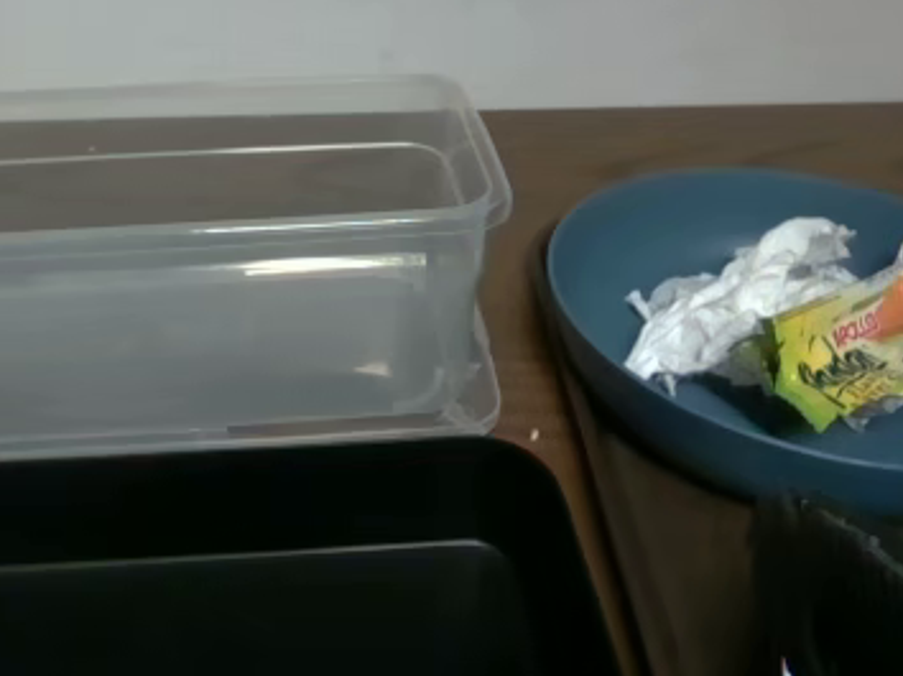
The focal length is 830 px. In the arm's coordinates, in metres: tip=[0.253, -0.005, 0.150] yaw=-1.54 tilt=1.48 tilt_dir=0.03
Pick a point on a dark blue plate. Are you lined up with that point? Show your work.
Dark blue plate: pixel (705, 223)
Going straight down, the gripper lands: below the picture
Offset right in the picture: about 0.176 m
Offset up in the picture: about 0.296 m
Picture right, in the arm's axes = (cos(yaw), sin(yaw)) = (cos(-1.54), sin(-1.54)) = (0.031, -1.000)
Picture up, in the arm's axes = (-sin(yaw), cos(yaw)) = (1.000, 0.031)
Move = offset right * picture right + offset up * picture up = 0.176 * (0.031, -1.000) + 0.296 * (1.000, 0.031) = (0.301, -0.167) m
New position = tip + move = (0.253, -0.005) + (0.301, -0.167) = (0.554, -0.172) m
Distance to move = sqrt(0.301^2 + (-0.167)^2) = 0.344 m
Lined up (within 0.02 m)? 0.344 >= 0.02, so no
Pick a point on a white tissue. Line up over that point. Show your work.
White tissue: pixel (705, 312)
Going straight down, the gripper lands: below the picture
Offset right in the picture: about 0.146 m
Offset up in the picture: about 0.213 m
Picture right, in the arm's axes = (cos(yaw), sin(yaw)) = (cos(-1.54), sin(-1.54)) = (0.031, -1.000)
Picture up, in the arm's axes = (-sin(yaw), cos(yaw)) = (1.000, 0.031)
Move = offset right * picture right + offset up * picture up = 0.146 * (0.031, -1.000) + 0.213 * (1.000, 0.031) = (0.218, -0.139) m
New position = tip + move = (0.253, -0.005) + (0.218, -0.139) = (0.471, -0.144) m
Distance to move = sqrt(0.218^2 + (-0.139)^2) = 0.259 m
Lined up to begin with (within 0.02 m)? 0.259 >= 0.02, so no
